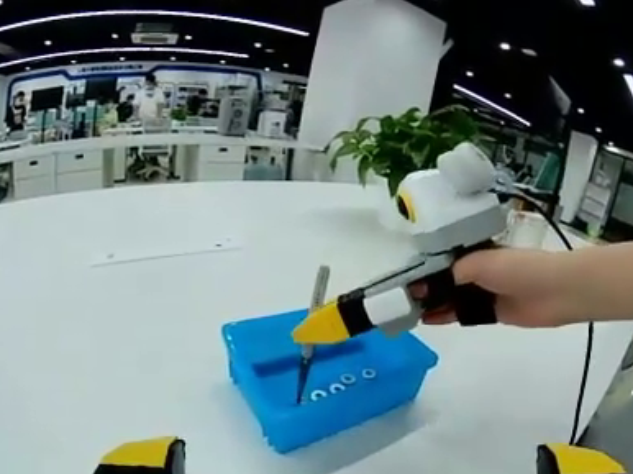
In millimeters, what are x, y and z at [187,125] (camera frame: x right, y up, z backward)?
(-1909, 1651, -4653)

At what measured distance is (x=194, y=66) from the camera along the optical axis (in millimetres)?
5048

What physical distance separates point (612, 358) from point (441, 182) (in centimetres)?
46.3

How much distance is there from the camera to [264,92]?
5310mm

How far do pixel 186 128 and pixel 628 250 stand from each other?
487.1 centimetres

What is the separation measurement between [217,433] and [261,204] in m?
0.725

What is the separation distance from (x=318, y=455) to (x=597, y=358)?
1.494 ft

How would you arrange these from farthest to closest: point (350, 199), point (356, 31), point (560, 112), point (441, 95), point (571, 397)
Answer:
point (441, 95)
point (356, 31)
point (560, 112)
point (350, 199)
point (571, 397)

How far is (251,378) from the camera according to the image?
0.241m

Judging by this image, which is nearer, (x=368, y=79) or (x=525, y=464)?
(x=525, y=464)

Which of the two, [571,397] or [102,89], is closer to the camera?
[571,397]

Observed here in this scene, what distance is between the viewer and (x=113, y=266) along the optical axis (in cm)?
48.1

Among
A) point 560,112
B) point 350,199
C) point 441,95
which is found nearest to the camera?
point 350,199

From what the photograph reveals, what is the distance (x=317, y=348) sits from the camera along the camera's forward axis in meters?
0.356

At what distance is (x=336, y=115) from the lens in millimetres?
2966

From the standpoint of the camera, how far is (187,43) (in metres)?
4.809

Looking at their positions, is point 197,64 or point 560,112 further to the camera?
point 197,64

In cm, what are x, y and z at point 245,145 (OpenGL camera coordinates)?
(-58.2, 73.9, -267.8)

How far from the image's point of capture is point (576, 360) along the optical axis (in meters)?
0.373

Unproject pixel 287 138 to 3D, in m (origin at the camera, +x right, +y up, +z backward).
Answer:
(-0.306, 0.995, -3.404)

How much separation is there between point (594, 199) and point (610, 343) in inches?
215.61

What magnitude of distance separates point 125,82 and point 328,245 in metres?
5.722

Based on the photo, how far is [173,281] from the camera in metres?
0.463
